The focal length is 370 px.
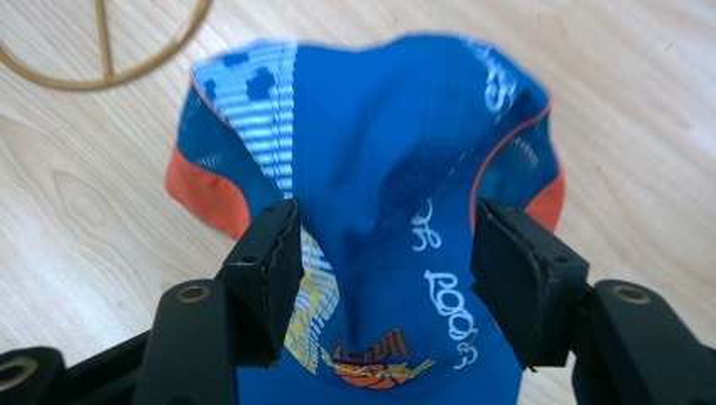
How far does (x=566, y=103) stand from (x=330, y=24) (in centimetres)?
15.5

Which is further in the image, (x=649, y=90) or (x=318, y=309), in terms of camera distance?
(x=649, y=90)

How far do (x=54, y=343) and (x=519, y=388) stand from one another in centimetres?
25.4

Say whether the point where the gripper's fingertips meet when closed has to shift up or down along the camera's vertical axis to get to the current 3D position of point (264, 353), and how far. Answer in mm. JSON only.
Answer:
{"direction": "down", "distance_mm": 24}

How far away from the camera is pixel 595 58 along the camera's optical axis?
227 mm

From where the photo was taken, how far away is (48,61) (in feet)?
0.763

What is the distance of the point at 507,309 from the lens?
0.083m

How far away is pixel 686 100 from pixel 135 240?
0.339 m

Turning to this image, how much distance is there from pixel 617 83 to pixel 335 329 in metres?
0.223

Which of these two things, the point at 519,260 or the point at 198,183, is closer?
the point at 519,260

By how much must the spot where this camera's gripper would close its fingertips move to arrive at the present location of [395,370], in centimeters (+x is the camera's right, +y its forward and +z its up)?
(0.7, 3.8, -6.3)

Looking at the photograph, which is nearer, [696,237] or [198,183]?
[198,183]

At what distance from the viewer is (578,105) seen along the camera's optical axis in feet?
0.727

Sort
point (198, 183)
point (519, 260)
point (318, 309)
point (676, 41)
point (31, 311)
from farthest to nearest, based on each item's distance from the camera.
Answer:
point (676, 41)
point (31, 311)
point (198, 183)
point (318, 309)
point (519, 260)

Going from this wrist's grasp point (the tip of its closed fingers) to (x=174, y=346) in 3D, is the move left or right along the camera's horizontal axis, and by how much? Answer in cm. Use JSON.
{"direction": "left", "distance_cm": 3.6}

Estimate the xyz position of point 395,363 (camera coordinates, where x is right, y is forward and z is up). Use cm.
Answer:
(1.6, 14.9, -6.6)

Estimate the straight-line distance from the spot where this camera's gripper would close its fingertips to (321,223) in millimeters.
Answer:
31

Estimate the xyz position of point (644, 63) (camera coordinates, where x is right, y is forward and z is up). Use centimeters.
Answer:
(17.8, 22.5, 8.6)

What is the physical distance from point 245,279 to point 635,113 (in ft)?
0.825

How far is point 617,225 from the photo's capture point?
20.9 centimetres

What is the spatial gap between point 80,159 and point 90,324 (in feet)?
0.323

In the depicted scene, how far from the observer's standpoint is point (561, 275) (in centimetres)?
6.8

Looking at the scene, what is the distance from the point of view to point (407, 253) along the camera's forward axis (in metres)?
0.146

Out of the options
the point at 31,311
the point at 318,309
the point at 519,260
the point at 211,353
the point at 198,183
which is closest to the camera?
the point at 211,353

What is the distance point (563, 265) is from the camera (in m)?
0.068

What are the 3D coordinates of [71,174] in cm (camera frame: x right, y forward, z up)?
(-17.3, 22.0, 1.7)

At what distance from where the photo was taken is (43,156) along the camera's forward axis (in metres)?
0.222
